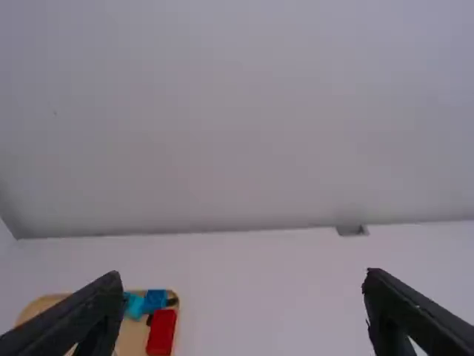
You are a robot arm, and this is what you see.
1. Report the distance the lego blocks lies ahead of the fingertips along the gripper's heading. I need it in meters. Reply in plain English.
The fingertips would come level with the lego blocks after a forward move of 0.219 meters.
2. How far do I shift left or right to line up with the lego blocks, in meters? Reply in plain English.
The left/right gap between the gripper fingers and the lego blocks measures 0.124 meters left.
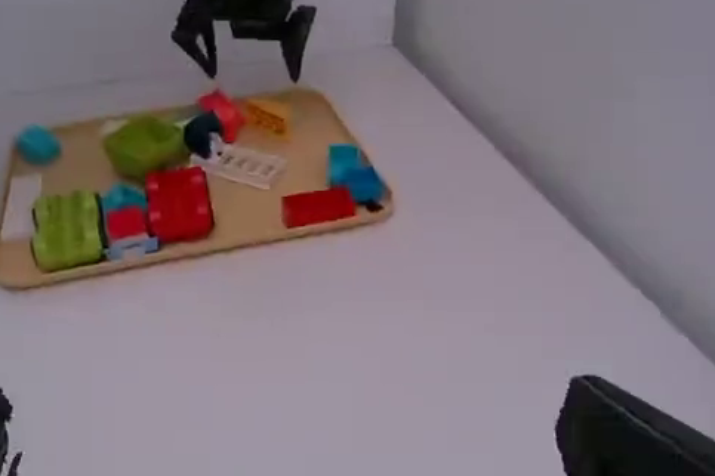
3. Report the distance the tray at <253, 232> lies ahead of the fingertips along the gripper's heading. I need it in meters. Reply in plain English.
The fingertips would come level with the tray at <253, 232> after a forward move of 0.404 meters.
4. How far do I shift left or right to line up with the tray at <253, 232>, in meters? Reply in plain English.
The left/right gap between the gripper fingers and the tray at <253, 232> measures 0.030 meters left.
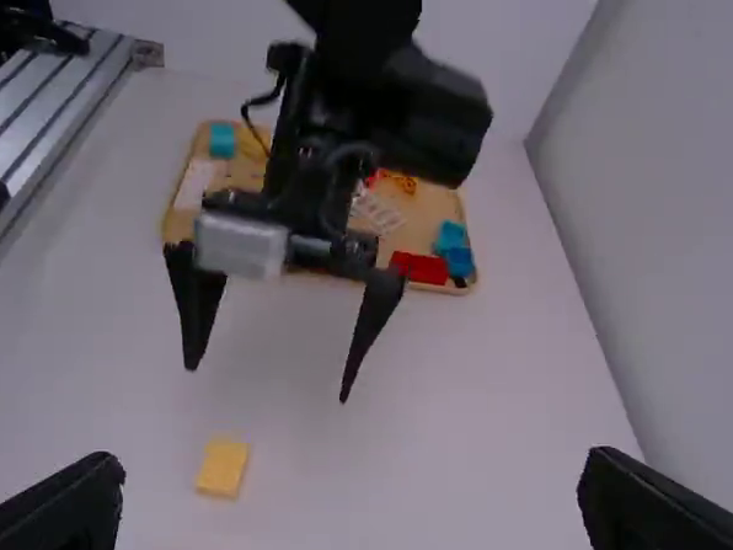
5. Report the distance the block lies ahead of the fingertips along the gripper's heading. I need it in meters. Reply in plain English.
The fingertips would come level with the block after a forward move of 0.215 meters.
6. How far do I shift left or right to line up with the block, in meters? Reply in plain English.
The left/right gap between the gripper fingers and the block measures 0.104 meters left.
